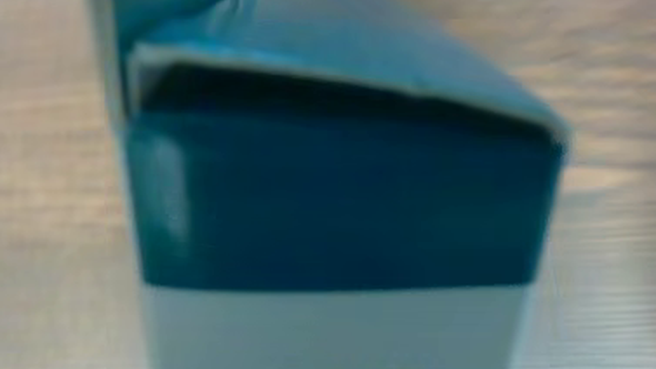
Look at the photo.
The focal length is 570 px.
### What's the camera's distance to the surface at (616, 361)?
Depth: 26.6 centimeters.

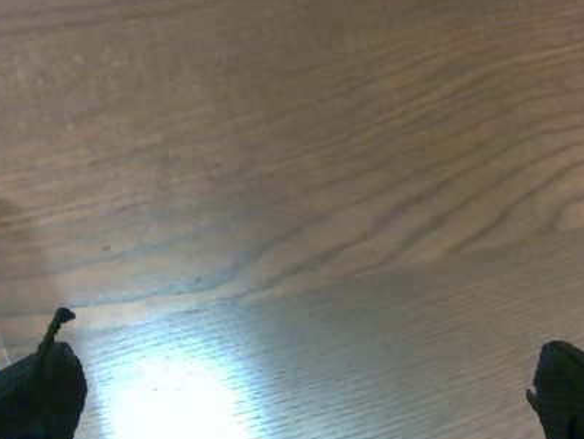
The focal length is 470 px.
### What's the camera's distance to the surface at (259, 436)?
Depth: 32.9 centimeters.

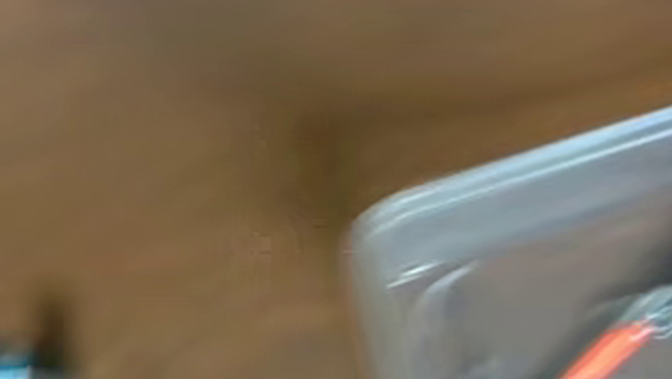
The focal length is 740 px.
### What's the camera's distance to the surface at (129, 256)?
Depth: 39.6 centimeters.

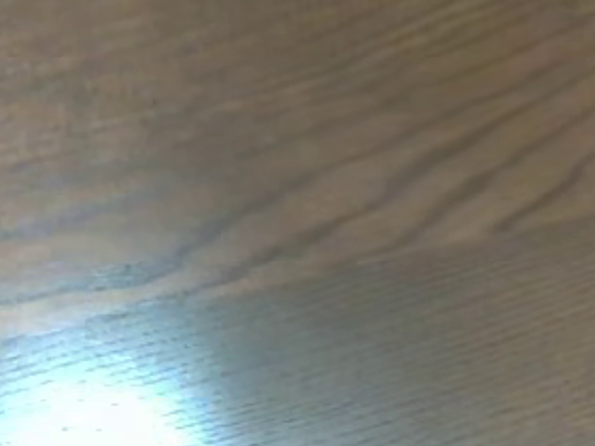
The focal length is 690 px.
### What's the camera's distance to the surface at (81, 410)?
Depth: 32.2 centimeters.

